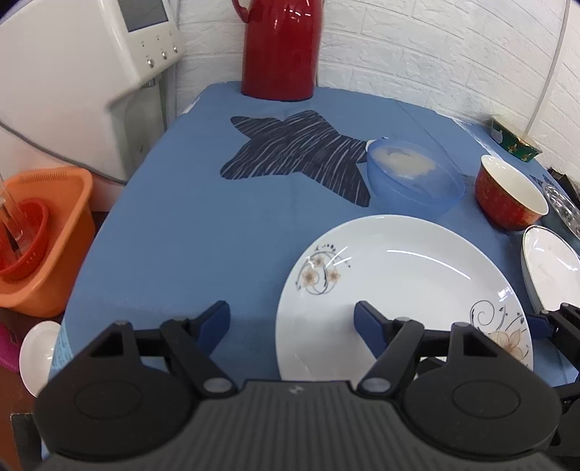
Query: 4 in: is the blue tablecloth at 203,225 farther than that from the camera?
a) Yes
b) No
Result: a
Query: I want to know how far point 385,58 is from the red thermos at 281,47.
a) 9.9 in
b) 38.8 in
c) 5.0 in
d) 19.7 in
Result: a
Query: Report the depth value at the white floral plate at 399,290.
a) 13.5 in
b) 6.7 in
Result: b
